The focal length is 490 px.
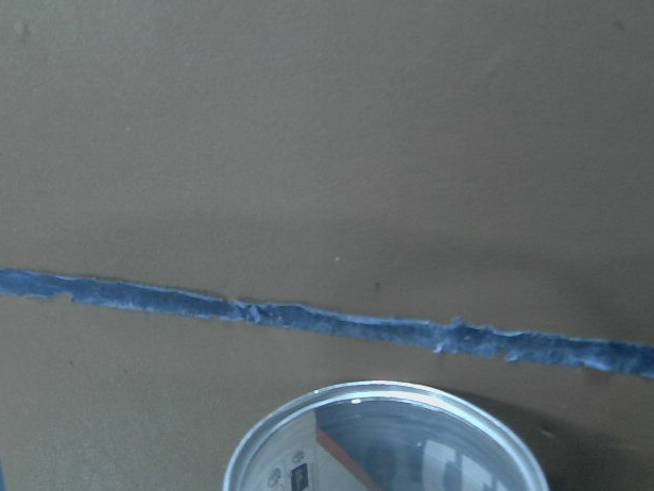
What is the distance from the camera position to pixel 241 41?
0.133 m

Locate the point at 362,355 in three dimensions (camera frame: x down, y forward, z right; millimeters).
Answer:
(34, 154, 11)

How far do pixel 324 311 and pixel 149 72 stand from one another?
0.281 ft

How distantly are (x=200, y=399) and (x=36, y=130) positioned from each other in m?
0.100

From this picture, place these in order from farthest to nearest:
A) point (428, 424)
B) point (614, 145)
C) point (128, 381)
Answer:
point (128, 381), point (428, 424), point (614, 145)

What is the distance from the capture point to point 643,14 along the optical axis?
0.115 metres

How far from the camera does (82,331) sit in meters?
0.169

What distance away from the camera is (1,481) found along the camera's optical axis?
0.651 ft

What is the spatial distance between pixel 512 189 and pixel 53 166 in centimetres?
13.6

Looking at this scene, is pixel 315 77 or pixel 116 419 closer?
pixel 315 77

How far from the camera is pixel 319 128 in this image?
0.136 metres

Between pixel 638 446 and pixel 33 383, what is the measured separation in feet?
0.667

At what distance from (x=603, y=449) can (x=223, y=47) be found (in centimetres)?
16.1

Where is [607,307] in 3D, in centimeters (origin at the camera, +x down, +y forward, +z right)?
(1.7, 13.6, 7.8)

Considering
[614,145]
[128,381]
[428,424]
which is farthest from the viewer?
[128,381]

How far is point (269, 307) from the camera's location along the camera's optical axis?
0.155 meters

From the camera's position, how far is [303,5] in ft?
0.419

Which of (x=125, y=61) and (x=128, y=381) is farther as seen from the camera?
(x=128, y=381)

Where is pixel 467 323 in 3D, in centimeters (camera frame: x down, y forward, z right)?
(2.3, 14.5, 4.1)

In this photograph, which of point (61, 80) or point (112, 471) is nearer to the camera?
point (61, 80)

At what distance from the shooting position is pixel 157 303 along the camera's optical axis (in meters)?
0.161

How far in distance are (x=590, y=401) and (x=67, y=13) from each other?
0.187 meters

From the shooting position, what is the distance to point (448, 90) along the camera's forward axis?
0.128m
